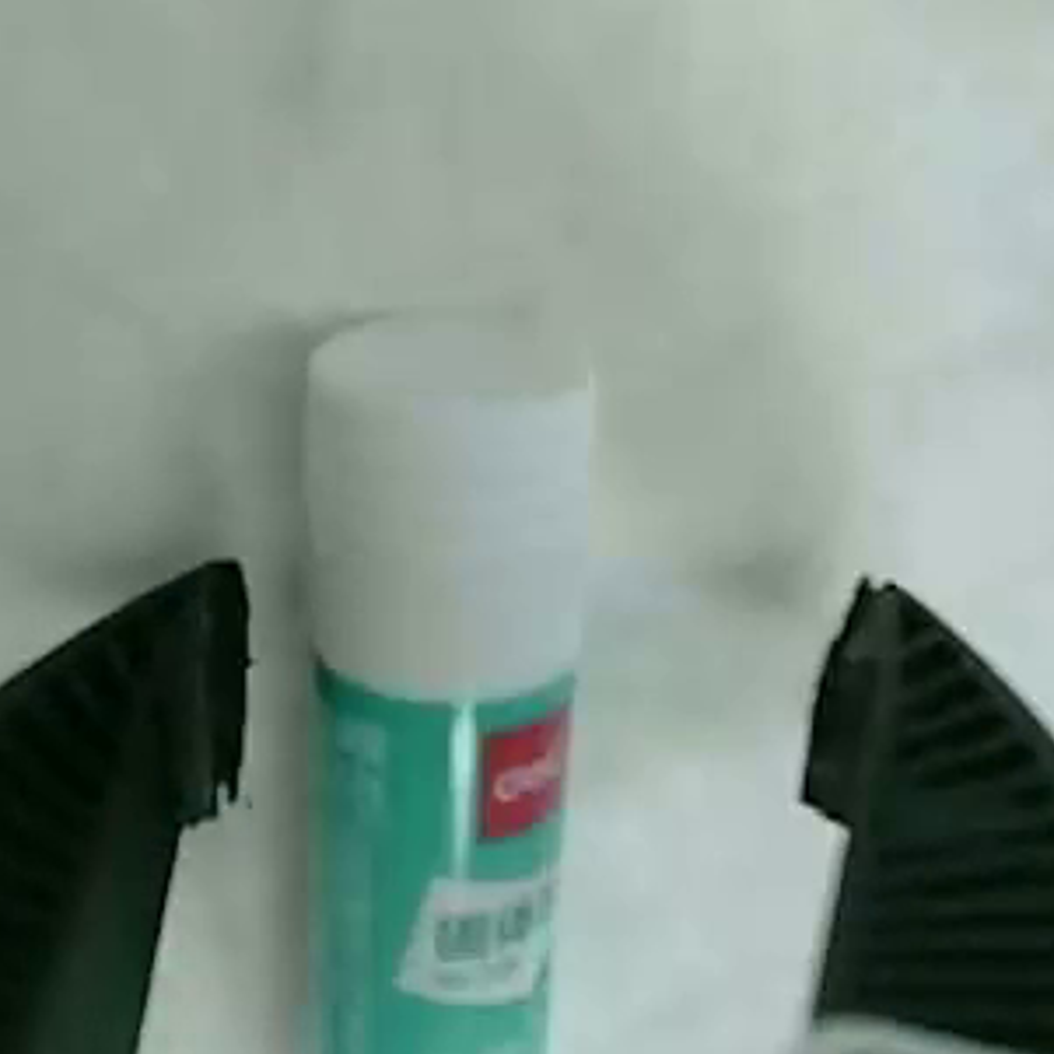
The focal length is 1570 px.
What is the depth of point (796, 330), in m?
0.144
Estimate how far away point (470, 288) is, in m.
0.140
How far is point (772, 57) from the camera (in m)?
0.134
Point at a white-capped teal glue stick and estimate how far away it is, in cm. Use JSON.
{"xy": [453, 425], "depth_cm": 12.3}
